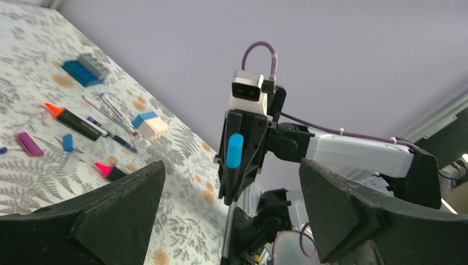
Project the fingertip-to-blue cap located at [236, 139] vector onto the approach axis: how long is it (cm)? 8.8
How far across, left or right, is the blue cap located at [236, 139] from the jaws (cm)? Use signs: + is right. 0.4
